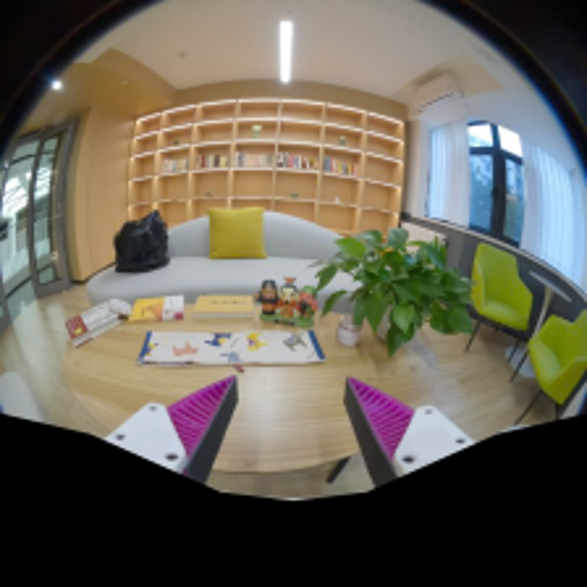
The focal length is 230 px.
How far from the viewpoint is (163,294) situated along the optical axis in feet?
3.394

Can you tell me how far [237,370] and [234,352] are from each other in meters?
0.068

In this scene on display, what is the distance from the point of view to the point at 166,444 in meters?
0.065

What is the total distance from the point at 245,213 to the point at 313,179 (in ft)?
5.578

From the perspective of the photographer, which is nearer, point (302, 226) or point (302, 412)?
point (302, 412)

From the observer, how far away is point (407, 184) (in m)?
2.695

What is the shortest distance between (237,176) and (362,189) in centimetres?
166.2

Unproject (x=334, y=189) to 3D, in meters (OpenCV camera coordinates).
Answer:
(0.546, -1.393, 2.863)

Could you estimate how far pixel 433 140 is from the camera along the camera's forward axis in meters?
2.099

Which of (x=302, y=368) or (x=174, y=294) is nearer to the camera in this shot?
(x=302, y=368)

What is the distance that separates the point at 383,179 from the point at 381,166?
0.665 feet

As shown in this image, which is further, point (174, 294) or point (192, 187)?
point (192, 187)

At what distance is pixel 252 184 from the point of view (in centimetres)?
273.8

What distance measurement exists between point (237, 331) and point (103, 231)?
106.58 inches

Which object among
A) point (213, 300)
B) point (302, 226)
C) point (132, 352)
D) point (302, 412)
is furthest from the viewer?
point (302, 226)

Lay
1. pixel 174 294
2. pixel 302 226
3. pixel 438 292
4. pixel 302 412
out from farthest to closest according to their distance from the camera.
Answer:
pixel 302 226 > pixel 174 294 > pixel 438 292 > pixel 302 412

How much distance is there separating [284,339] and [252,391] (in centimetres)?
21.3

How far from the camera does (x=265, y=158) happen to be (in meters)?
2.605

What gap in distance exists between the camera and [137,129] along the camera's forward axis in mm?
1872

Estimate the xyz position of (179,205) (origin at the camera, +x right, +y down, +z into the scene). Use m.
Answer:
(-1.558, -1.186, 2.686)

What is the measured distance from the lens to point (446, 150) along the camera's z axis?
194.2cm

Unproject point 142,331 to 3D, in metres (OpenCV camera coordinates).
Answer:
(-0.468, 0.120, 0.591)

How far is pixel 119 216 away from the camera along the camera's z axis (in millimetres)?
2254
